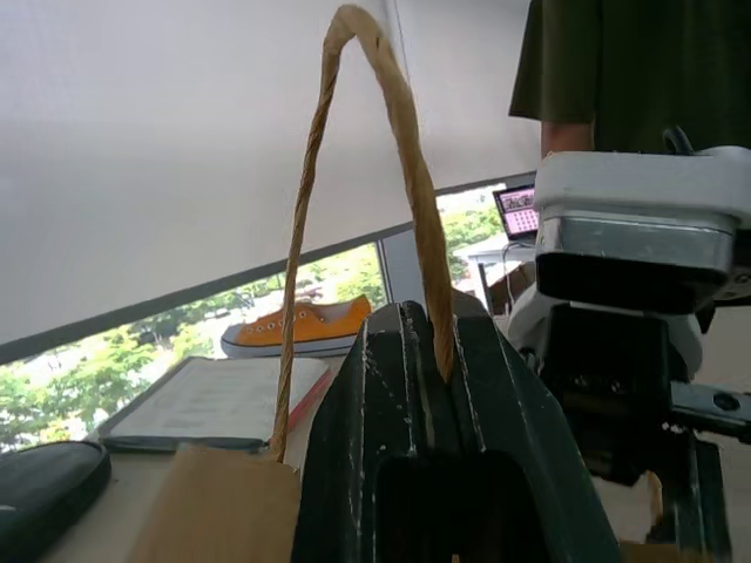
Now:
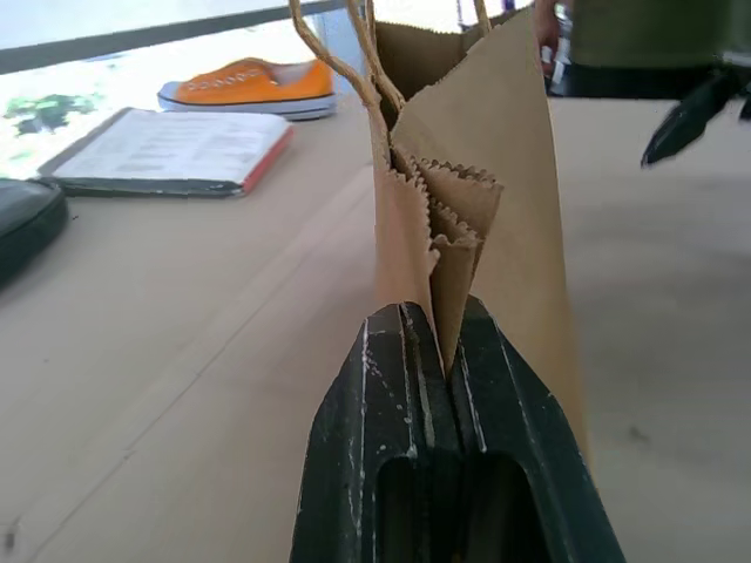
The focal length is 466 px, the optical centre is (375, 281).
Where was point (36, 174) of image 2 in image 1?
[95, 434]
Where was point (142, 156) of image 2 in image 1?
[189, 411]
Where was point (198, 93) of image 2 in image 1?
[255, 335]
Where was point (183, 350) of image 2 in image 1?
out of view
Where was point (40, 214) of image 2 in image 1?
[82, 484]
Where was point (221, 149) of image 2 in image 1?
[258, 401]
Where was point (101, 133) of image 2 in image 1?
[161, 386]
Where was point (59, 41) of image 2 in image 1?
[150, 301]
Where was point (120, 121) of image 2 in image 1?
[180, 371]
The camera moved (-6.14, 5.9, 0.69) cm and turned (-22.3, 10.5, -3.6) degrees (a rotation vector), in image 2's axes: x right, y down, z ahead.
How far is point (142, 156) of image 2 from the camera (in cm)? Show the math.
Same point in image 1: (189, 411)
Lens distortion: small
With the camera's turn undone = (189, 411) rotated by (22.3, -10.5, 3.6) degrees = (84, 214)
Shift in x = 84 - 142 = -58 px
Pixels from centre = 84 - 375 = -291 px
Depth = (focal length * move right - pixels from centre * move ahead) / shift = (466 * (-6.14) - (-291) * 0.69) / (-58) = (-2861.24 - (-200.79)) / (-58) = -2660.45 / (-58) = 45.9 cm
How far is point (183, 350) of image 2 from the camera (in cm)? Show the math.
Same point in image 1: out of view, so can't triangulate
Depth by eye ≈ 25.8 cm
